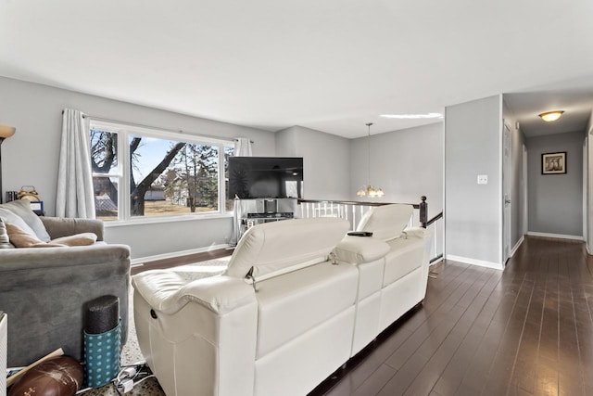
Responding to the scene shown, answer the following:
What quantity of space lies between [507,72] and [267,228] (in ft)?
11.3

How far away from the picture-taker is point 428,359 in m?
1.68

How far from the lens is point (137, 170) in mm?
4234

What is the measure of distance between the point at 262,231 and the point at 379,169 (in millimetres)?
5725

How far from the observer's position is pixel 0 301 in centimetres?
137

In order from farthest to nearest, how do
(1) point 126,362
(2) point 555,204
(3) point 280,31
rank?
(2) point 555,204
(3) point 280,31
(1) point 126,362

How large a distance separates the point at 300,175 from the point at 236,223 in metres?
1.58

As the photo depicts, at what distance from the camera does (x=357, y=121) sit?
5.15 m

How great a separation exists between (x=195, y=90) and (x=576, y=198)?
302 inches

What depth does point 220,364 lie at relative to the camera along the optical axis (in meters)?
0.95

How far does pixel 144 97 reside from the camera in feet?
12.3

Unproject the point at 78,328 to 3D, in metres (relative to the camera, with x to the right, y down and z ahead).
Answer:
(-1.27, 0.76, 1.54)

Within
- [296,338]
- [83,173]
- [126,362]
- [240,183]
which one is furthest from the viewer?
[240,183]

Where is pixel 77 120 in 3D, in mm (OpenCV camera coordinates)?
(-2903, -1031, 3502)

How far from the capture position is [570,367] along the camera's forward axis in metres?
1.61

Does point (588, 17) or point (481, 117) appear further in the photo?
point (481, 117)

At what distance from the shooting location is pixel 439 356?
1714mm

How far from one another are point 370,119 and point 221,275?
181 inches

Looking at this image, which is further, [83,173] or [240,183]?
[240,183]

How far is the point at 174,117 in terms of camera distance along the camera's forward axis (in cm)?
447

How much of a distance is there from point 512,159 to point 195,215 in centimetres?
555

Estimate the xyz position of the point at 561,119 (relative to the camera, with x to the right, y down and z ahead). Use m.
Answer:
(4.77, -1.42, 4.77)

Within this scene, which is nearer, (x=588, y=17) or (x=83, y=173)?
(x=588, y=17)
